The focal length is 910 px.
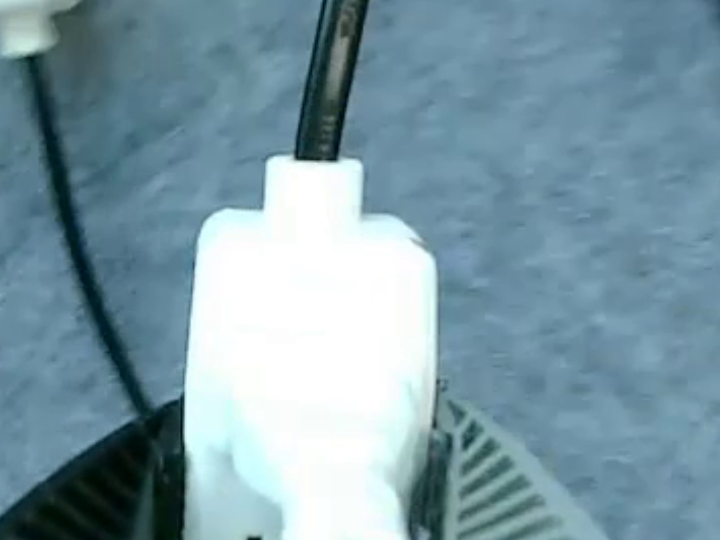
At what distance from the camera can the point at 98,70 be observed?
0.631ft

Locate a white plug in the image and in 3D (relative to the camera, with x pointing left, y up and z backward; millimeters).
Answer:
(307, 364), at (7, -12, -116)

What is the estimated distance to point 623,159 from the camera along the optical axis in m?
0.184

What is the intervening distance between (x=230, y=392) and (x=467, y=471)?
31mm

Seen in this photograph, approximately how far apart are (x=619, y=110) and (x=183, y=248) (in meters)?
0.093

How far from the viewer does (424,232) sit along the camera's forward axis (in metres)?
0.192

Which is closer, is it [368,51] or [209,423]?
[209,423]

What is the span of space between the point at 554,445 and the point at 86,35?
132mm

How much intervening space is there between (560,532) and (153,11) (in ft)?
0.446

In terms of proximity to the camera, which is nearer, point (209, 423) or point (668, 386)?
point (209, 423)

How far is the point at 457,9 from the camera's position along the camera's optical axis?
0.181m

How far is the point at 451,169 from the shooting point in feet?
0.618

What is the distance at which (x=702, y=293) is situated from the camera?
18.9 cm

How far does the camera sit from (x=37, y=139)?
0.649ft

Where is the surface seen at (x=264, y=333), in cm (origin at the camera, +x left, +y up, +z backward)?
(1.2, -0.8, -11.7)

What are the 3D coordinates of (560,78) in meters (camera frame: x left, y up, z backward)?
(-0.038, 0.036, -0.182)

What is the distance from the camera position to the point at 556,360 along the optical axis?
195 millimetres

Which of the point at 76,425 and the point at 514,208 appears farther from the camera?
the point at 76,425
